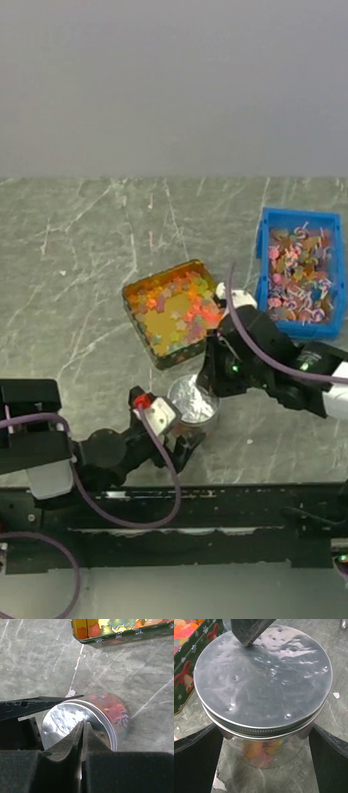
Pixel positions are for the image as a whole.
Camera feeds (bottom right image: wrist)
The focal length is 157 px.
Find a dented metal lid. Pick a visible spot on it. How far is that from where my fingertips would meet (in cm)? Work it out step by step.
Where the fingertips would meet: at (266, 725), depth ≈ 14.9 cm
Dented metal lid: at (265, 680), depth ≈ 8.8 cm
Ahead = object depth - fingertip depth = 8.8 - 14.9 = -6.1 cm
Right of the fingertips ≈ 0.2 cm
Down from the fingertips ≈ -3.2 cm
Straight-line distance = sqrt(ahead^2 + right^2 + down^2) = sqrt((-6.1)^2 + 0.2^2 + (-3.2)^2) = 6.9 cm
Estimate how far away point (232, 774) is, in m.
0.156
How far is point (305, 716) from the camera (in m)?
0.079
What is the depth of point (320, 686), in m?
0.088
